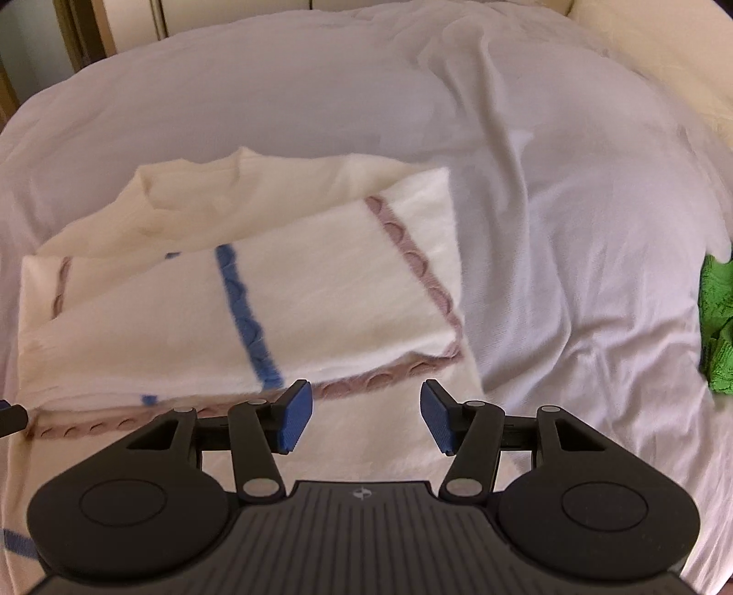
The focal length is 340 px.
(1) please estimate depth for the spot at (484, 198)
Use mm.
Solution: About 333 millimeters from the camera.
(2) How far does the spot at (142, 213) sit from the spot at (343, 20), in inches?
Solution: About 28.7 inches, straight-line.
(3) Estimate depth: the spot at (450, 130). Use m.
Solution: That's 0.389 meters.
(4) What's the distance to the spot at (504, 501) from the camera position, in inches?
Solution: Approximately 2.1 inches.
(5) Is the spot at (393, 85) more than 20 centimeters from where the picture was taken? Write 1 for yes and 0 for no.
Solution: 1
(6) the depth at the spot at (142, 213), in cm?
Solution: Around 29.5 centimeters.
